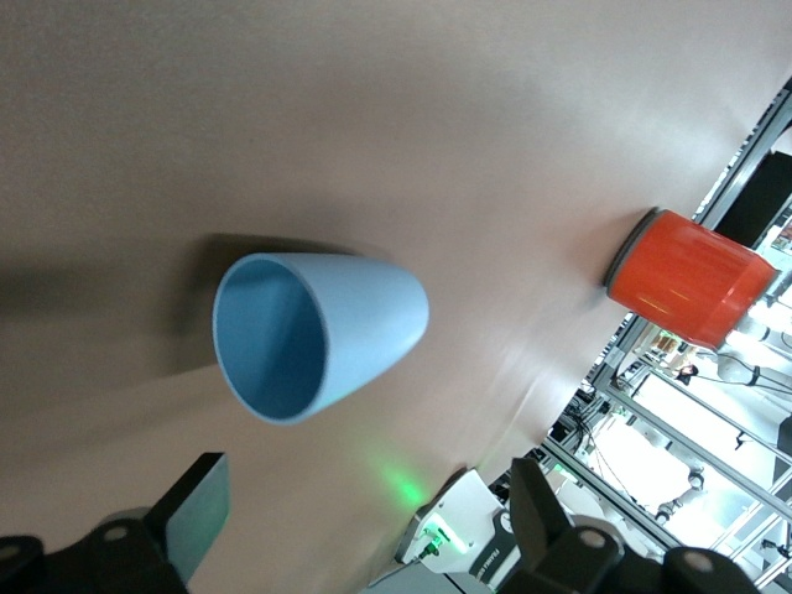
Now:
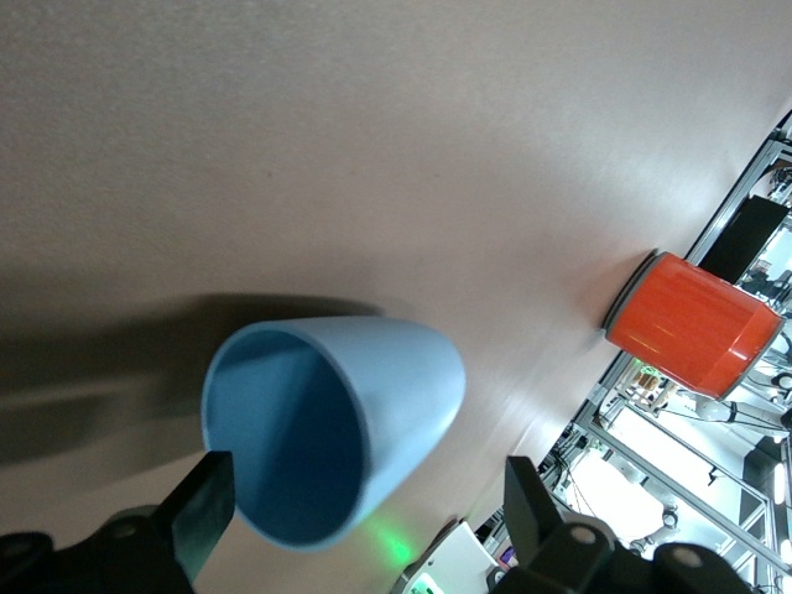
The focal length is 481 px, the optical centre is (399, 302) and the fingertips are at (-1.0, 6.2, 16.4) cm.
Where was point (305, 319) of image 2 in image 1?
[292, 254]
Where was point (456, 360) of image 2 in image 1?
[420, 299]
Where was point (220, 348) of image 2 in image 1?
[225, 274]
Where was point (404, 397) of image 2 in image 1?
[368, 327]
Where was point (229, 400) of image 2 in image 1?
[235, 318]
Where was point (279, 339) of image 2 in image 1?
[271, 268]
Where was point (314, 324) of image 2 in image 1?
[300, 259]
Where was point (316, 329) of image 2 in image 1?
[300, 263]
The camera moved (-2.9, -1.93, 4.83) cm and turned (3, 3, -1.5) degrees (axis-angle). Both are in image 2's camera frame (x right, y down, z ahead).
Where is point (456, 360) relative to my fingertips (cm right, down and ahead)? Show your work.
Same point in image 1: (420, 299)
Lens distortion: small
With the camera's turn undone = (420, 299) rotated by (-3, -3, 1.5) degrees = (395, 324)
Parallax in x = 395 - 456 = -61 px
Pixels from centre = 395 - 399 = -4 px
Depth = (focal length * move right - pixels from centre * move ahead) / parallax = (481 * (-2.9) - (-4) * 4.83) / (-61) = (-1394.9 - (-19.32)) / (-61) = -1375.58 / (-61) = 22.6 cm
Right of the camera = (x - centre x) * depth / focal length = (456 - 399) * 22.6 / 481 = 2.7 cm
Down from the camera = (y - centre y) * depth / focal length = (360 - 302) * 22.6 / 481 = 2.7 cm
Offset = (right, down, depth) - fingertips = (2.7, 2.7, 22.6) - (-1.0, 6.2, 16.4) = (3.7, -3.5, 6.2) cm
If I closed now, would that point be between the fingertips? no
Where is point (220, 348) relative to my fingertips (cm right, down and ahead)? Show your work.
Same point in image 1: (225, 274)
Lens distortion: small
With the camera's turn undone = (225, 274) rotated by (-3, -3, 1.5) degrees = (197, 294)
Parallax in y = 294 - 348 = -54 px
Pixels from centre = 294 - 302 = -8 px
Depth = (focal length * move down - pixels from centre * move ahead) / parallax = (481 * (-1.93) - (-8) * 4.83) / (-54) = (-928.33 - (-38.64)) / (-54) = -889.69 / (-54) = 16.5 cm
Right of the camera = (x - centre x) * depth / focal length = (220 - 399) * 16.5 / 481 = -6.1 cm
Down from the camera = (y - centre y) * depth / focal length = (348 - 302) * 16.5 / 481 = 1.6 cm
Offset = (right, down, depth) - fingertips = (-6.1, 1.6, 16.5) - (-1.0, 6.2, 16.4) = (-5.1, -4.6, 0.1) cm
If I closed now, would that point be between the fingertips? no
